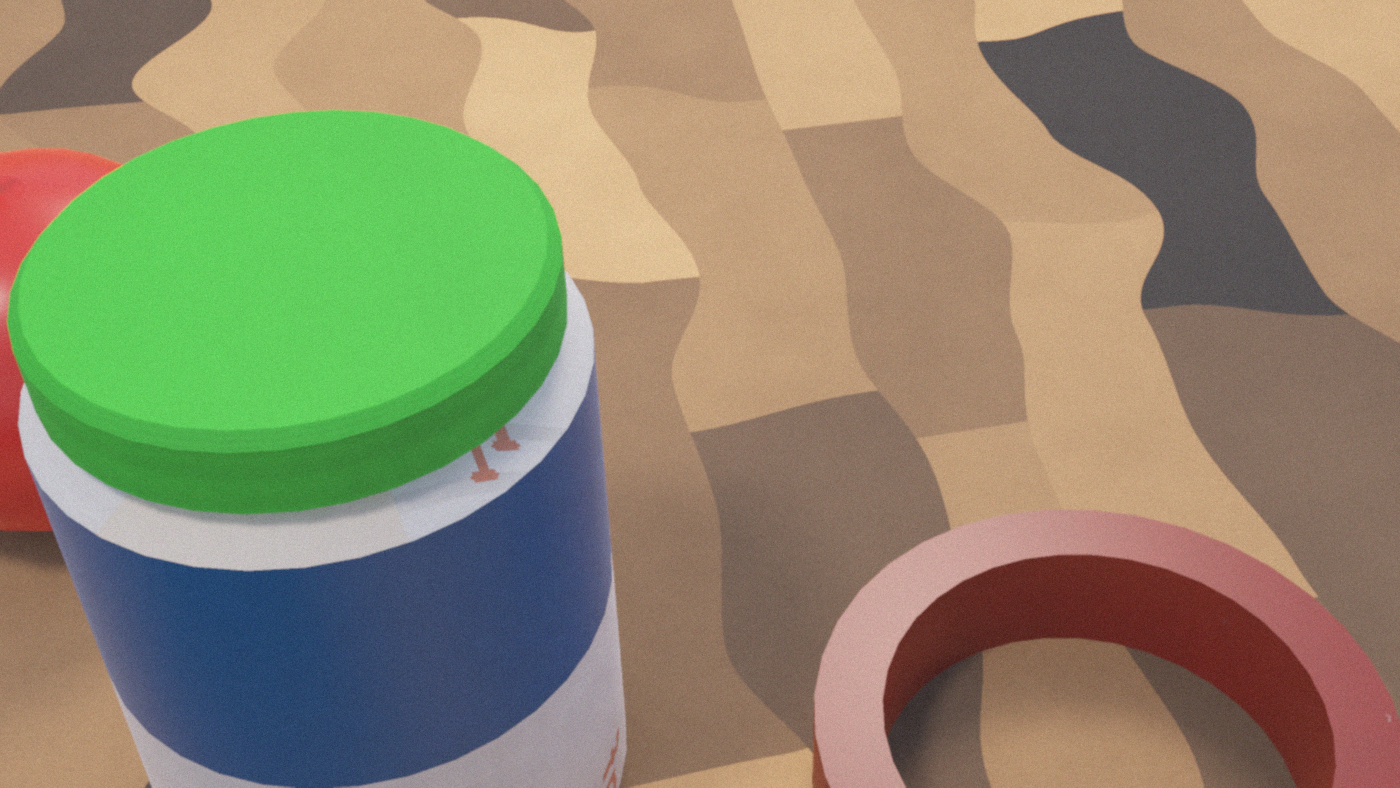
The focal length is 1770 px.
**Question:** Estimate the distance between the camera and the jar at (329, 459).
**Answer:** 22.5 centimetres

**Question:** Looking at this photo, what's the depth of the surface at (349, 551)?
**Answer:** 23.2 centimetres

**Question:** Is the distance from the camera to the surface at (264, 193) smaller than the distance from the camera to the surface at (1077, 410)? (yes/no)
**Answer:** yes

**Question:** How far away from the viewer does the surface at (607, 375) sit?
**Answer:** 41.0 centimetres

